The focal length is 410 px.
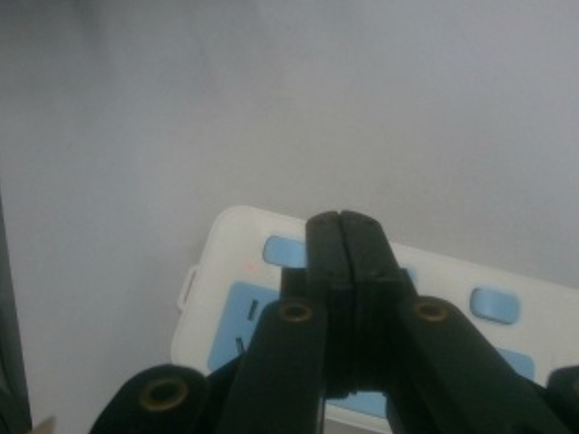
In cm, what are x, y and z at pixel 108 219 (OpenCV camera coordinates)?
(-8.5, 0.1, 19.6)

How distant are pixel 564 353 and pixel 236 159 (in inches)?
6.51

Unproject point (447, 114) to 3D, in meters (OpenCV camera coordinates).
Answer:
(0.087, -0.057, 0.223)

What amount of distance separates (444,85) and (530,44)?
66 millimetres

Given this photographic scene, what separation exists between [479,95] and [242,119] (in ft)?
0.439

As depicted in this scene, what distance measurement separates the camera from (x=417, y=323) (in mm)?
69

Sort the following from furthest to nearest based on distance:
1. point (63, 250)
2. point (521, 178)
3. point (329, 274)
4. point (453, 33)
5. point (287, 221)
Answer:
1. point (453, 33)
2. point (521, 178)
3. point (63, 250)
4. point (287, 221)
5. point (329, 274)

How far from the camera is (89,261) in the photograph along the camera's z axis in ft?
0.619

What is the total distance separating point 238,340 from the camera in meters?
0.151

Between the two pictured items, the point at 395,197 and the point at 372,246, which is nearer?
the point at 372,246

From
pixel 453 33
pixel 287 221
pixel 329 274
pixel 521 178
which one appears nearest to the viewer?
pixel 329 274

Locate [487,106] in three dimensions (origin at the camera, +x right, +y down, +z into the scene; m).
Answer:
(0.111, -0.062, 0.225)

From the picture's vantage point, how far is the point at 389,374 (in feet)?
0.252

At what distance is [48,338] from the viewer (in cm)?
17.7

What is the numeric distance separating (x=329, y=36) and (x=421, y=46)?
0.179 feet

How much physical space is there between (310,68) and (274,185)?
7.4 cm

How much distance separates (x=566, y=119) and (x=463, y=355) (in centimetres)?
22.2

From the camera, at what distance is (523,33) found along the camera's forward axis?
0.798ft

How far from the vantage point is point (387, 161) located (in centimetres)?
21.2

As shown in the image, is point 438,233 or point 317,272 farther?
point 438,233

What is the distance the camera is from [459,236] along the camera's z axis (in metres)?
0.199

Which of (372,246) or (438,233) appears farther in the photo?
(438,233)

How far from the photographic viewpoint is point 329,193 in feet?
0.672
